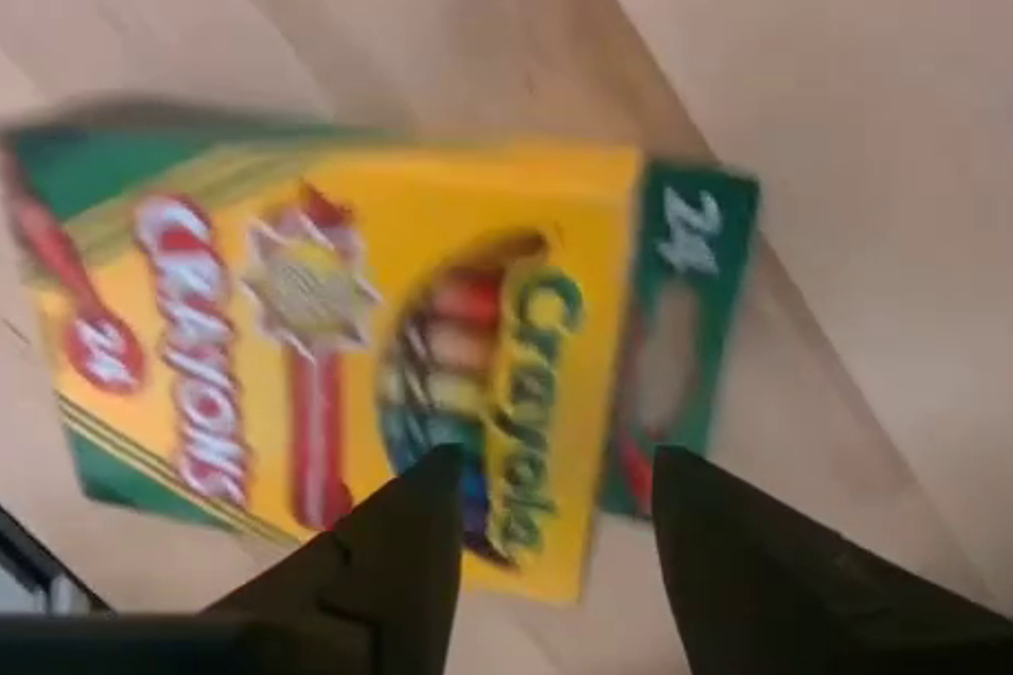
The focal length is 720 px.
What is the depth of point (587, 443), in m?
0.109
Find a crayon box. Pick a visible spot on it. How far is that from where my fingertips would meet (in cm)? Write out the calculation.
Where the fingertips would meet: pixel (574, 473), depth ≈ 10.9 cm
Crayon box: pixel (357, 357), depth ≈ 10.9 cm
Ahead = object depth - fingertip depth = 10.9 - 10.9 = 0.0 cm
Right of the fingertips ≈ -3.3 cm
Down from the fingertips ≈ -1.7 cm
Distance = sqrt(ahead^2 + right^2 + down^2) = sqrt(0.0^2 + (-3.3)^2 + (-1.7)^2) = 3.7 cm
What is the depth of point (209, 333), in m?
0.113
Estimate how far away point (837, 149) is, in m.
0.107
